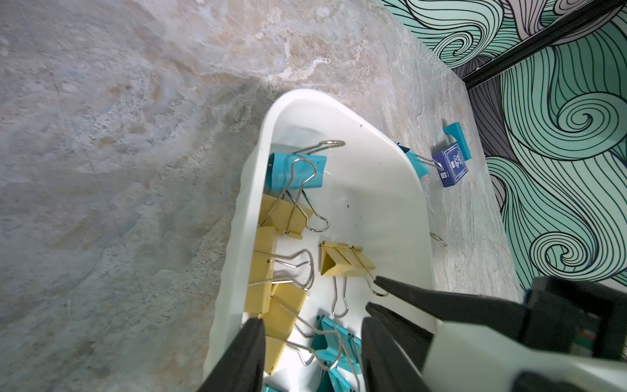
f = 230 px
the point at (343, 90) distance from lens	282 mm
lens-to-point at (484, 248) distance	460 mm
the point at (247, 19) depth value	212 mm
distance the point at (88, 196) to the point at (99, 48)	85 mm
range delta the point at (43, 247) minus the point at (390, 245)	-110 mm
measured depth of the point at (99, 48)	136 mm
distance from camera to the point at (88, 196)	117 mm
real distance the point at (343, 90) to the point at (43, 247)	280 mm
